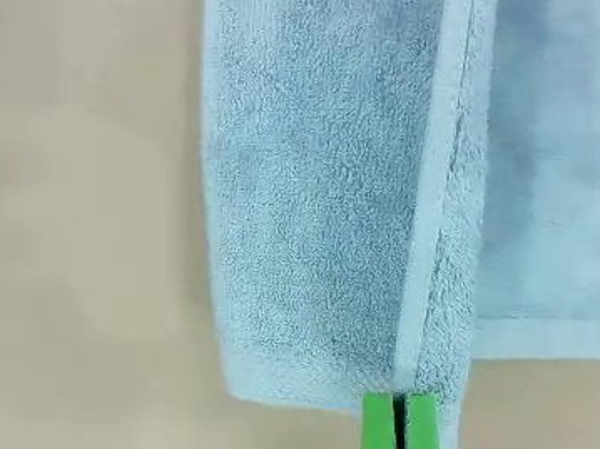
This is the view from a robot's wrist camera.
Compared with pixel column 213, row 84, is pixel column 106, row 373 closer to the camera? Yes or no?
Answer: no
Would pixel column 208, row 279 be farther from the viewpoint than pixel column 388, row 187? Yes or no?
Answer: yes
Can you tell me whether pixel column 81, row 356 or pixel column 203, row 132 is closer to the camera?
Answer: pixel column 203, row 132
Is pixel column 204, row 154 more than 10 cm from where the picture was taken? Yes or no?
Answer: yes
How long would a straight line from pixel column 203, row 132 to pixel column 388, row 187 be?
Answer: approximately 6.3 cm
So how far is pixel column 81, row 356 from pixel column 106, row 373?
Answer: approximately 1.3 cm
